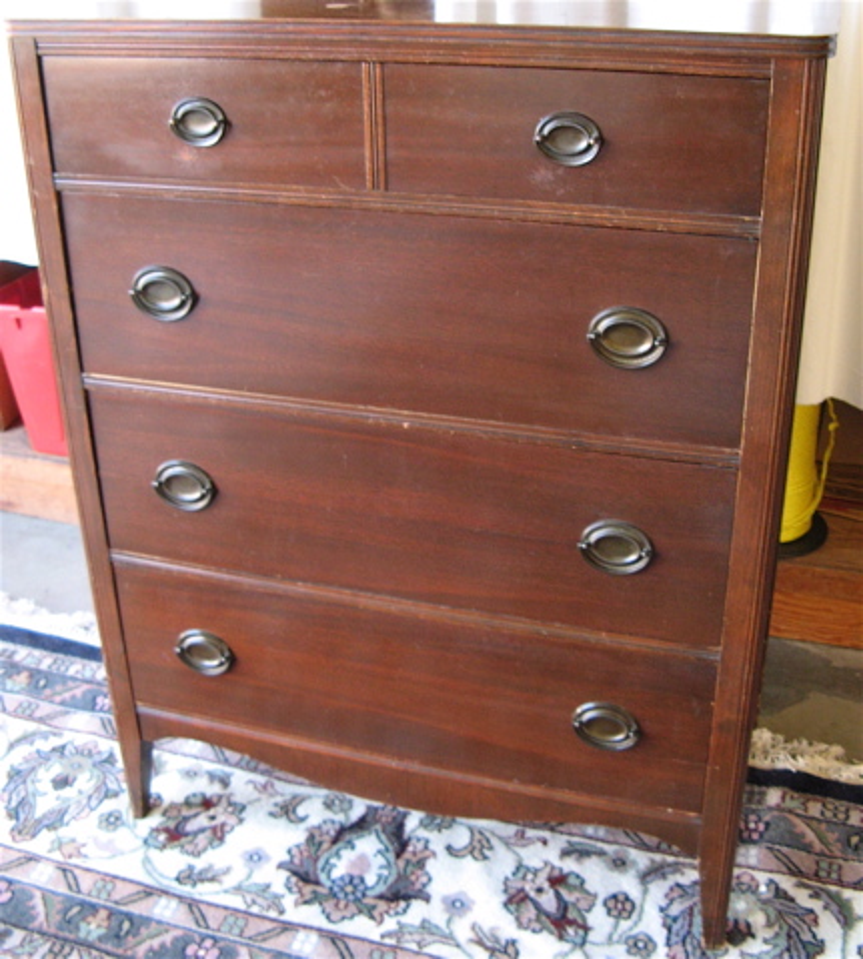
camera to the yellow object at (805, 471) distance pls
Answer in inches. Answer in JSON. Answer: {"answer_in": 111.9}
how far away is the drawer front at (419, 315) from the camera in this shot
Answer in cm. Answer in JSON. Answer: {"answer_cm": 202.9}
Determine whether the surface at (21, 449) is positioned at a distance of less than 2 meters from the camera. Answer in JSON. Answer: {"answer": false}
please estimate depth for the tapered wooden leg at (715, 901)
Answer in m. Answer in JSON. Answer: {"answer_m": 2.252}
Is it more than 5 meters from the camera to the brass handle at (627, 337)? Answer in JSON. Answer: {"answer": false}
